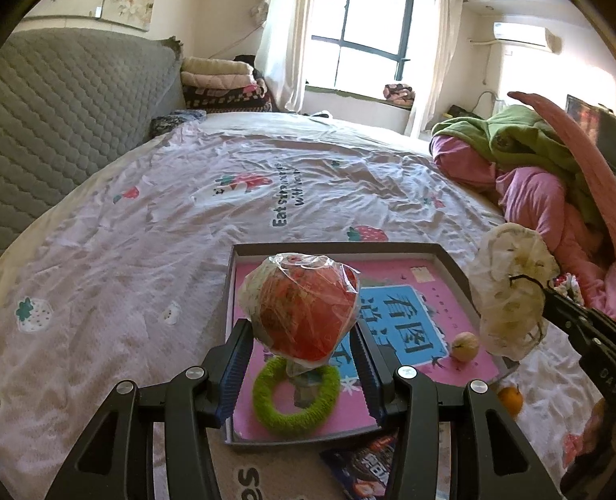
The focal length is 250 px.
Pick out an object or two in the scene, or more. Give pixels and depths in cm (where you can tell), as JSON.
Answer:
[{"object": "small pale round fruit", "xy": [465, 346], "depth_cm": 21.1}, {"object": "strawberry-print sheet", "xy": [146, 234], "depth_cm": 32.0}, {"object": "shallow box tray", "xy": [335, 248], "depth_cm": 33.0}, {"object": "dark snack packet", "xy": [364, 472]}, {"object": "green fuzzy ring", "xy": [294, 399]}]

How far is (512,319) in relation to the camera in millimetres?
115

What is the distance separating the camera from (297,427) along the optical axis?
147mm

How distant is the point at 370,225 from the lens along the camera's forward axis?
1.426 feet

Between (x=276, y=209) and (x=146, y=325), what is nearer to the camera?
(x=146, y=325)

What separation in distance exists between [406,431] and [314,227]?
36.5 cm

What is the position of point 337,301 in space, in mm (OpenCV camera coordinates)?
(12, 21, 99)

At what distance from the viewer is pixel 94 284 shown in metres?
0.229

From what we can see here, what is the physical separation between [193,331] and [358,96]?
294.2 cm

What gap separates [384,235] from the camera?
41.8 cm

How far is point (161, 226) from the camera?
0.340 m

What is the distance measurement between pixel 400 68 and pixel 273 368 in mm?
3909

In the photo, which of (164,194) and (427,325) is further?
(164,194)

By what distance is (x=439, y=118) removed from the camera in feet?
8.117

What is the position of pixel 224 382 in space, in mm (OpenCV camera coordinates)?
(-27, 43, 70)

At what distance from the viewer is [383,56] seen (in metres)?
2.561

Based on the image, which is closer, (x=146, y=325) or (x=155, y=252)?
(x=146, y=325)

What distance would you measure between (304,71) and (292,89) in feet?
0.808
